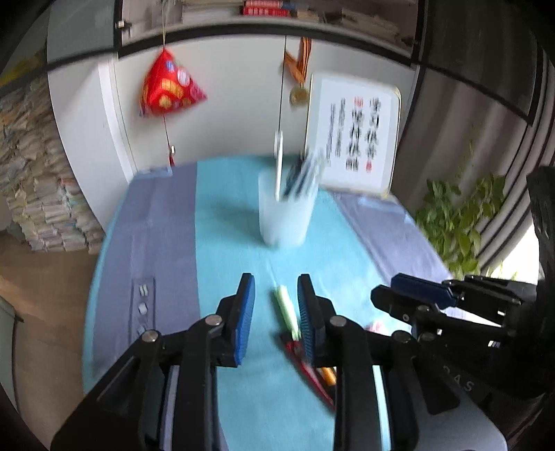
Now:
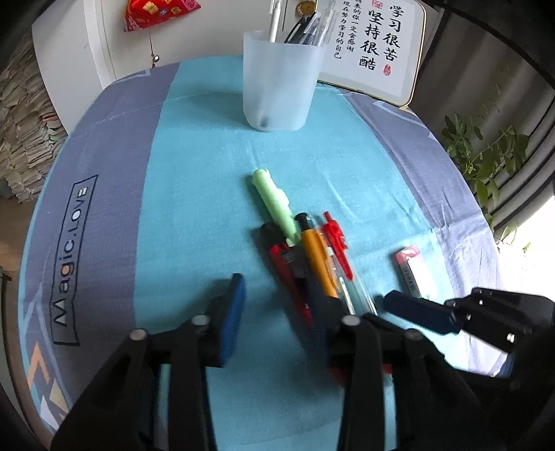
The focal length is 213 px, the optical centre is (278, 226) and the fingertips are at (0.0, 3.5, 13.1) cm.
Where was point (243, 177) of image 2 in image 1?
[267, 291]
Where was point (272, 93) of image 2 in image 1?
[281, 227]
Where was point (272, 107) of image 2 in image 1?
[281, 233]
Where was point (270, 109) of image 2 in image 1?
[280, 234]
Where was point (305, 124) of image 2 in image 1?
[305, 241]
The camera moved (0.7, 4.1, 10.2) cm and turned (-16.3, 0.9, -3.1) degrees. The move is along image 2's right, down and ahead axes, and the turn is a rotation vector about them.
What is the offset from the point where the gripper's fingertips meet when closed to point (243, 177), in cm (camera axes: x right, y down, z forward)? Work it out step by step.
Match in image 1: (267, 291)
Lens distortion: small
With the camera's turn undone = (267, 291) rotated by (16.3, -0.9, 3.1) degrees = (262, 228)
Disparity in y = 228 - 177 = 51 px
Pixels from centre = 228 - 226 = 2 px
Depth = (focal length × move down - pixels from centre × move ahead) / disparity = (213 × 4.1 - 2 × 10.2) / 51 = (873.3 - 20.4) / 51 = 852.9 / 51 = 16.7 cm
Right of the camera ≈ -2.9 cm
Down from the camera ≈ -3.9 cm
Offset = (right, down, depth) - fingertips = (-2.9, -3.9, 16.7) - (0.0, 3.5, 13.1) = (-2.9, -7.4, 3.6) cm
Between the fingers? no
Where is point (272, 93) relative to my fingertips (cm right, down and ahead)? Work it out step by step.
Match in image 1: (281, 227)
Lens distortion: too large to triangulate
Depth ≈ 15.9 cm
Right of the camera ≈ -0.6 cm
Down from the camera ≈ -11.5 cm
Offset = (right, down, depth) - fingertips = (-0.6, -11.5, 15.9) - (0.0, 3.5, 13.1) = (-0.6, -15.0, 2.8) cm
Between the fingers? no
